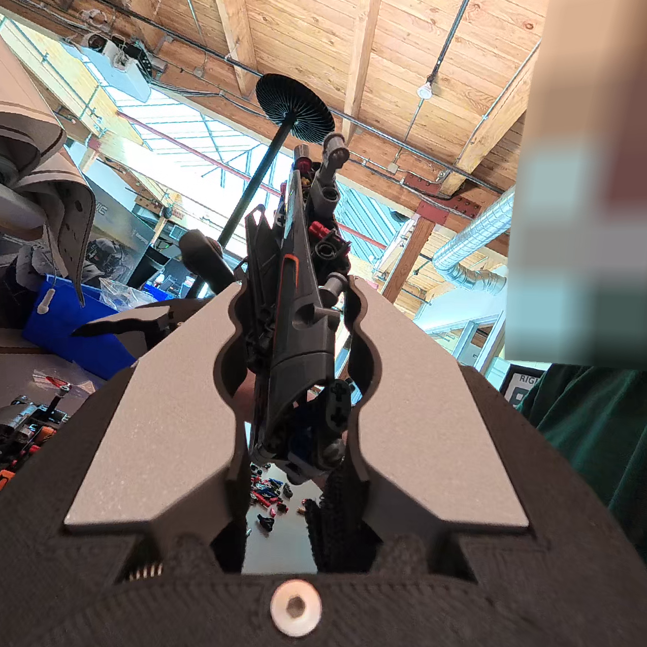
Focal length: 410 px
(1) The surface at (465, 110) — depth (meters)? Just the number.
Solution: 3.707
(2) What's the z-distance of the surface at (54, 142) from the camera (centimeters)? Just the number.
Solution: 26.5
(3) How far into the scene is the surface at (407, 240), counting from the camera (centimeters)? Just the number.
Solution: 464.0
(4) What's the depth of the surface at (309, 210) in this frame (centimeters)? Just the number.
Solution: 14.3
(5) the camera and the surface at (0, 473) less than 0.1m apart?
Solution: no
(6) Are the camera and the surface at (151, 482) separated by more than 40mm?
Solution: yes
